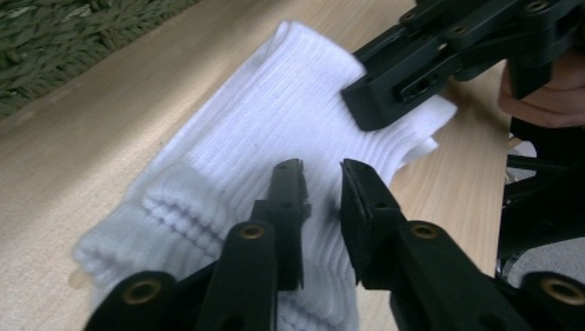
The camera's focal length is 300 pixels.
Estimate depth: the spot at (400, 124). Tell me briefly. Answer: Somewhere near 13.0 cm.
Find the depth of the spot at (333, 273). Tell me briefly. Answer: The depth is 9.2 cm.
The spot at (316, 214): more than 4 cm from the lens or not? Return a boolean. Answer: true
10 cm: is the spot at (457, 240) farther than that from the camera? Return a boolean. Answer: true
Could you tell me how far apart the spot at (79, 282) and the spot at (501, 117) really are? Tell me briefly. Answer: ~26.3 cm
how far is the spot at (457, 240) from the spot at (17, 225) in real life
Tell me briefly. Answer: Roughly 17.6 cm.
